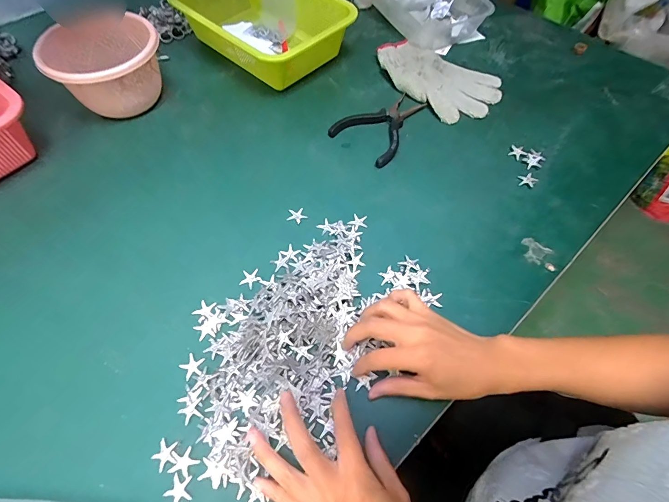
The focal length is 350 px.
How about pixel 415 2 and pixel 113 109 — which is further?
pixel 415 2

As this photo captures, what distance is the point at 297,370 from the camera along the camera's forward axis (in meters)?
0.333

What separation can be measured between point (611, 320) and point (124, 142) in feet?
4.484

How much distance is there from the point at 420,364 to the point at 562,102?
19.85 inches

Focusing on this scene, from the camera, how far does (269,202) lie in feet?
1.456

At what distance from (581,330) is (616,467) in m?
1.103

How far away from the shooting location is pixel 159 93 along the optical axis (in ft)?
1.736

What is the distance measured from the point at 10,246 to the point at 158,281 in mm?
183

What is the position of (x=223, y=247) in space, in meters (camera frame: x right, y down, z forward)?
(-0.130, -0.004, 0.412)

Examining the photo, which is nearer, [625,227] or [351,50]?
[351,50]

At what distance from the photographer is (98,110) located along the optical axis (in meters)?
0.490

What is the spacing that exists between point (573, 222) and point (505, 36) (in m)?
0.423

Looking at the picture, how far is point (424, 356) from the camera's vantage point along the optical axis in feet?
0.943

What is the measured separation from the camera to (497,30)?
0.662 m

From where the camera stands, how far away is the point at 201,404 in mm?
320

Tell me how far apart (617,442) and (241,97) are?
0.579 metres

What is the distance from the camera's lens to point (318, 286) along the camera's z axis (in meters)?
0.367

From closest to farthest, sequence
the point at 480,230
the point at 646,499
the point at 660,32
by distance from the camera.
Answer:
the point at 646,499
the point at 480,230
the point at 660,32

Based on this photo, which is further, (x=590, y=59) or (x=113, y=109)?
(x=590, y=59)

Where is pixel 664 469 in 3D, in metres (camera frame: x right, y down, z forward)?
(0.187, 0.124, 0.201)

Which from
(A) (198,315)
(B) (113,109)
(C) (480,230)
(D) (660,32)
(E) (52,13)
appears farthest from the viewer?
(D) (660,32)

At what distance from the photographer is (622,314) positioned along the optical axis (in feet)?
3.673

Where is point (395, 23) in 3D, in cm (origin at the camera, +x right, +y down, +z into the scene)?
(11.4, -42.2, 65.5)
